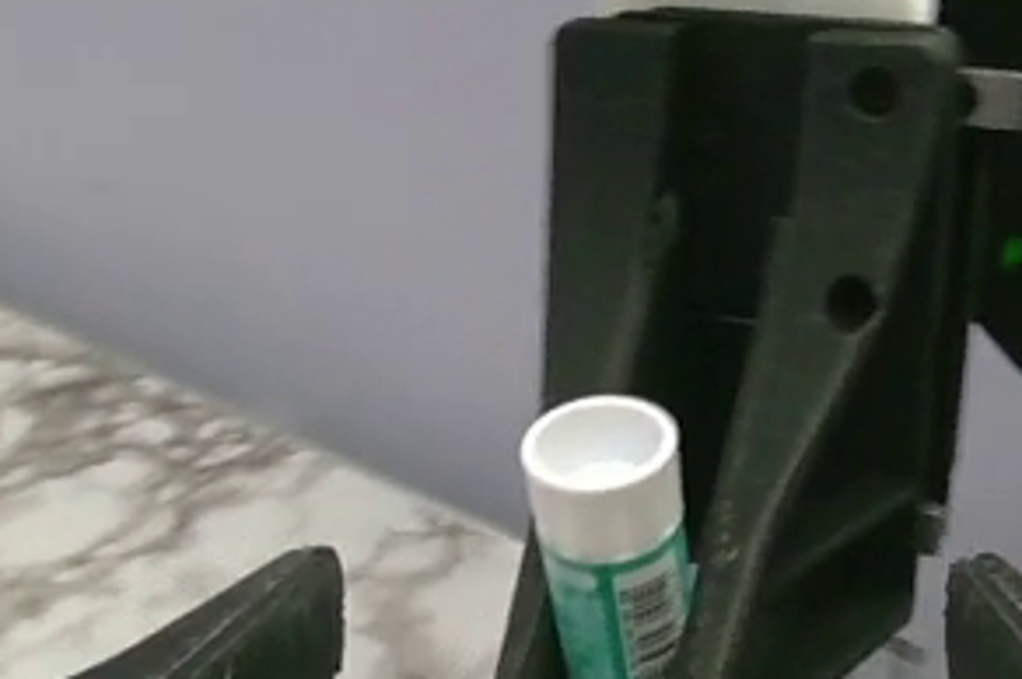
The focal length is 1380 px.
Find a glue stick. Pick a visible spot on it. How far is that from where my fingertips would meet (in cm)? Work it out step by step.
Where the fingertips would meet: at (640, 585), depth ≈ 14.9 cm
Glue stick: at (600, 456), depth ≈ 17.9 cm
Ahead = object depth - fingertip depth = 17.9 - 14.9 = 3.0 cm
Right of the fingertips ≈ -0.7 cm
Down from the fingertips ≈ -1.3 cm
Total distance = √(ahead² + right² + down²) = √(3.0² + (-0.7)² + (-1.3)²) = 3.3 cm
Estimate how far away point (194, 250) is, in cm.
83.1
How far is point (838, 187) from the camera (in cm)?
21.1
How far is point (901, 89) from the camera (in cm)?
21.1
